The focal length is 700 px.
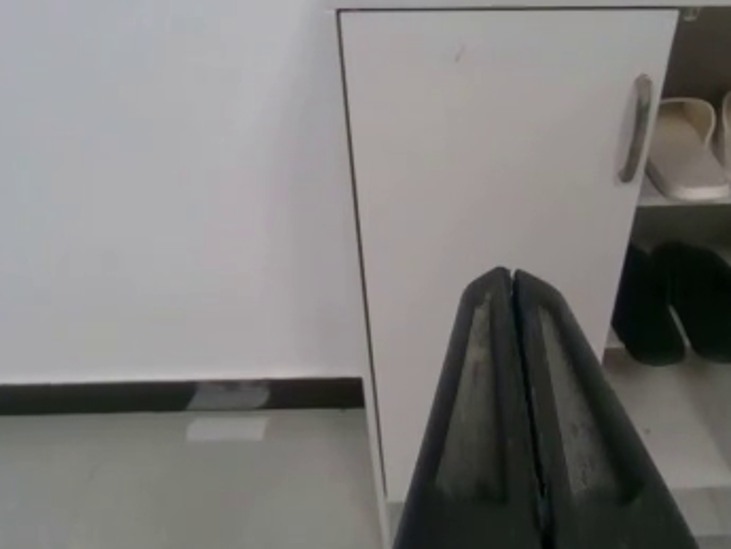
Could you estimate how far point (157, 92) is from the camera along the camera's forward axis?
858mm

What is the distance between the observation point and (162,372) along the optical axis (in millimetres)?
1146

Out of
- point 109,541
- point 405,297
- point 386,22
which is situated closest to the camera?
point 386,22

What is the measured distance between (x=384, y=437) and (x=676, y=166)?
1.517ft

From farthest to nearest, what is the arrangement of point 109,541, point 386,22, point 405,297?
1. point 109,541
2. point 405,297
3. point 386,22

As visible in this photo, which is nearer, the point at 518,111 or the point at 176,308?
the point at 518,111

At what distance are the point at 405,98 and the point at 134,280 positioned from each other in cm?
60.4

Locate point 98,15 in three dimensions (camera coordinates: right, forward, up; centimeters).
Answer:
(-28.4, 80.5, 27.8)

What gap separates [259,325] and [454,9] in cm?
66.5

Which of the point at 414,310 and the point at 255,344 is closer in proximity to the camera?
the point at 414,310

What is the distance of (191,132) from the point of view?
88.9 centimetres

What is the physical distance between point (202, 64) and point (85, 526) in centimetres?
68.0

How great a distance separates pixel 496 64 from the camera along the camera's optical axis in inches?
21.75

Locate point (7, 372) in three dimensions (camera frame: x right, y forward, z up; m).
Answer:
(-0.555, 1.146, -0.155)

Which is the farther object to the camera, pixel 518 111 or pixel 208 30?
pixel 208 30

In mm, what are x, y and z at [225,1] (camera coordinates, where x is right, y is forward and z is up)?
(-148, 792, 294)

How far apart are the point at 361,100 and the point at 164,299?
0.587 metres

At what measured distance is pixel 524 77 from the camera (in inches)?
21.97

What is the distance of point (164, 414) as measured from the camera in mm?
1189

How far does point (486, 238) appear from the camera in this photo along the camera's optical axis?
65.6 centimetres

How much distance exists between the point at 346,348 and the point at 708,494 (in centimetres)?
60.8

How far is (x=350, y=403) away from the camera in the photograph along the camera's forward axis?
117.4 centimetres

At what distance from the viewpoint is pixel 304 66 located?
2.739 feet
